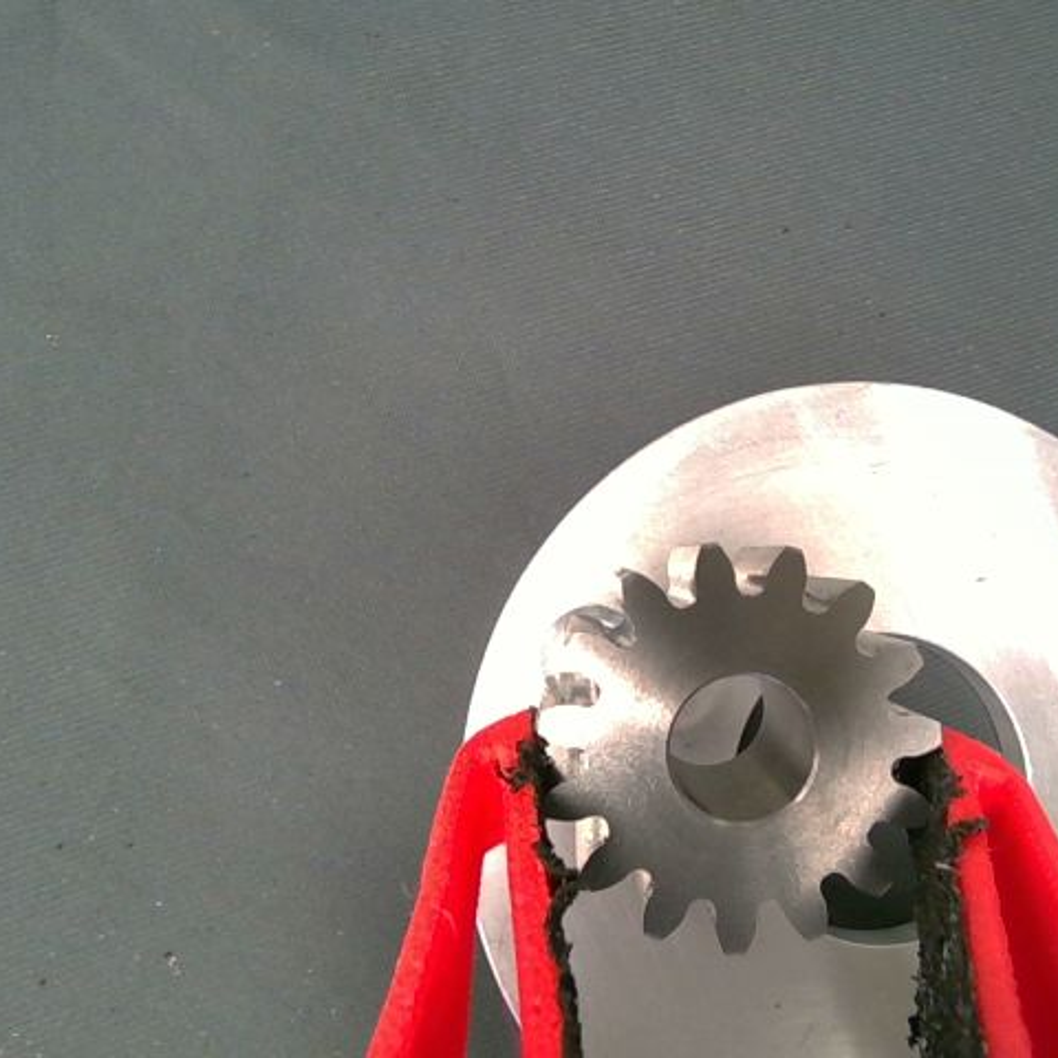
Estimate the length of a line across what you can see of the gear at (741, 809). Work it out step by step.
Physical span ≈ 4.0 cm
Opposite edges: (741, 554), (741, 951)
Span in pixels = 951 - 554 = 397 px
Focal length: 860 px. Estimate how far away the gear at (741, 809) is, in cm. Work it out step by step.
Distance from the camera = focal length × physical span / span in pixels = 860 × 4.0 / 397 = 8.7 cm
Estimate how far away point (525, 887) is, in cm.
7.5
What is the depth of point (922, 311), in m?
0.158
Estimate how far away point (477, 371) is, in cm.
14.8
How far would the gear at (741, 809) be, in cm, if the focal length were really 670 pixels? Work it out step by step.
Distance from the camera = focal length × physical span / span in pixels = 670 × 4.0 / 397 = 6.8 cm
